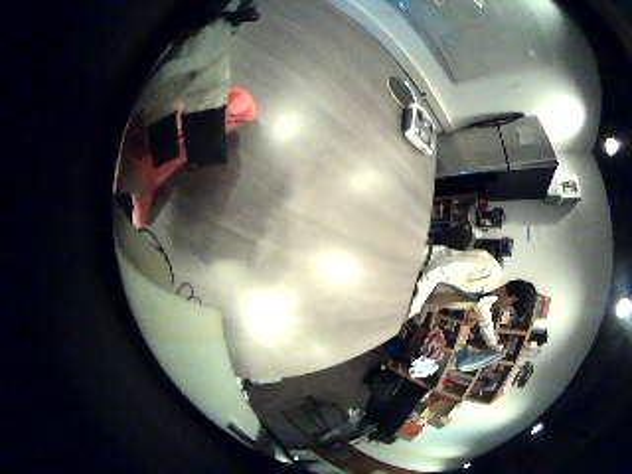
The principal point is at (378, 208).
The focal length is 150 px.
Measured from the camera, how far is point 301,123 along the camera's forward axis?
0.782 feet

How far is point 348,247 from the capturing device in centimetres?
30.9

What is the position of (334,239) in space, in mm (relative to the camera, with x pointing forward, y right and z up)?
(287, -89, -63)

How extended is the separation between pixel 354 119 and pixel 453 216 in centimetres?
204.9

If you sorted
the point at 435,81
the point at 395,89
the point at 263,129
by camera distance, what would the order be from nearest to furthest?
the point at 263,129
the point at 395,89
the point at 435,81

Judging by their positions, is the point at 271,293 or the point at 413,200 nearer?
the point at 271,293

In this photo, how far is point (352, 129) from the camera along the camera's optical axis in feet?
1.07

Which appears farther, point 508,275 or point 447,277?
point 508,275

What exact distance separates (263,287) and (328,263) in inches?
5.05

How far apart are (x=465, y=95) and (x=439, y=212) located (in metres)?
1.58

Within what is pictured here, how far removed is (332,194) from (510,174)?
5.741ft

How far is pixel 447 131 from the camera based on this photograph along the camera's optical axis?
1.86 meters

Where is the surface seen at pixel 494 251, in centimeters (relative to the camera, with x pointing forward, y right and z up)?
(136.6, 130.3, -48.6)

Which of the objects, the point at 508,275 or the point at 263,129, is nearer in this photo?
the point at 263,129

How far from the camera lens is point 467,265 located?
62.4 centimetres

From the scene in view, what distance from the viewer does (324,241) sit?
271 mm

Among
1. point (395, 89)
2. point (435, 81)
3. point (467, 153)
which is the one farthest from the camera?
point (467, 153)

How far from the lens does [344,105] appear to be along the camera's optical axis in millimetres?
311

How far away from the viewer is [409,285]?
47.4cm

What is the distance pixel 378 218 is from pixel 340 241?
0.395 ft

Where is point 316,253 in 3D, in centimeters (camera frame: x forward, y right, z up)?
(25.9, -11.7, -8.4)

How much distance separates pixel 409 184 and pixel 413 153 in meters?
0.13

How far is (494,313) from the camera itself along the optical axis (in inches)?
42.55
